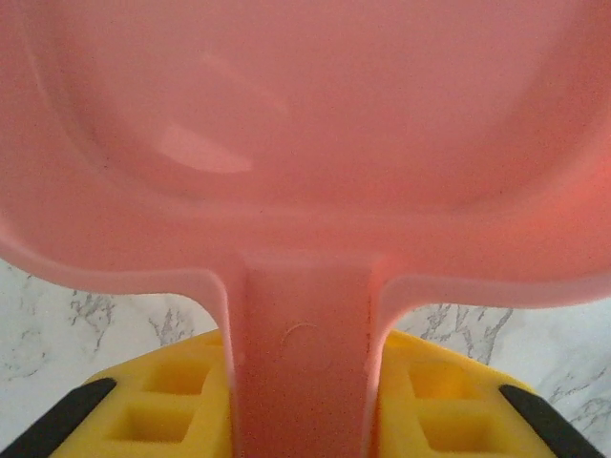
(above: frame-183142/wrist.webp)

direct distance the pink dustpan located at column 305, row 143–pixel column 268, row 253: 3.2 centimetres
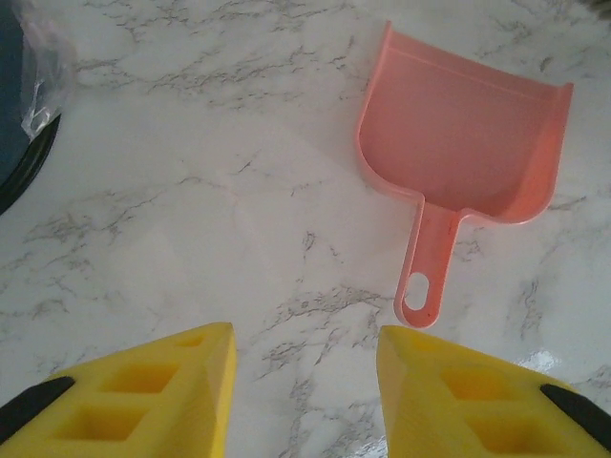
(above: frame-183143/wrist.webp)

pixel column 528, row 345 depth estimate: 25.7 centimetres
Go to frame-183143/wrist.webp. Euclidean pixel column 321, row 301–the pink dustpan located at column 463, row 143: 15.5 centimetres
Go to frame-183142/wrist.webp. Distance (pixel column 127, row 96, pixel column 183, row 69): 1.5 centimetres
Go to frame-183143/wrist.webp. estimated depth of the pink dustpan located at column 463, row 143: 27.3 centimetres
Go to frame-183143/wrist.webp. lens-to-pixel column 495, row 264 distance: 26.4 centimetres
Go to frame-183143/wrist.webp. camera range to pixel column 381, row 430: 25.1 centimetres
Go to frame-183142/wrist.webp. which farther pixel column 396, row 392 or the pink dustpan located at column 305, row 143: the pink dustpan located at column 305, row 143
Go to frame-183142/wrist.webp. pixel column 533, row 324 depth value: 12.3 centimetres
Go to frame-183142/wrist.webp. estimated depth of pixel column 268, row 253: 6.6 centimetres
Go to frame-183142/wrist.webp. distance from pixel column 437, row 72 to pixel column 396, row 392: 6.5 centimetres
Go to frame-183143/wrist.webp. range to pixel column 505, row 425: 6.0 centimetres
